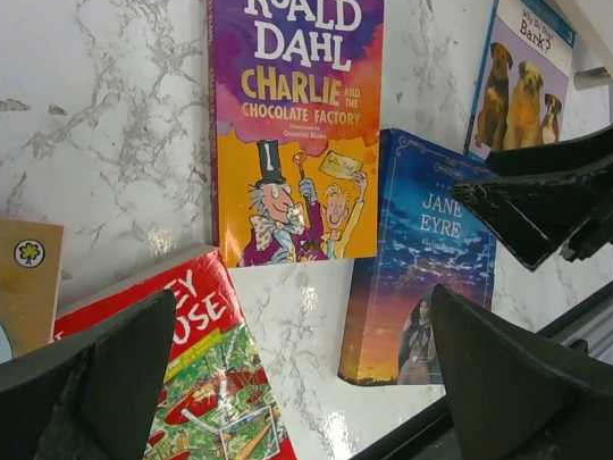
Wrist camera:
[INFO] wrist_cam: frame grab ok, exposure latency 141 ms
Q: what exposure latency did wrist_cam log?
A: 141 ms
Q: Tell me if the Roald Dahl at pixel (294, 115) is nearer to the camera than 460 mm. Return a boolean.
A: true
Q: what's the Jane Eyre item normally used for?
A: It's a book, used for reading.
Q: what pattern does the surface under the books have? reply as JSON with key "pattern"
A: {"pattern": "grey marble veining"}
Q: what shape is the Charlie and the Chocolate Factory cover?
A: It's rectangular.
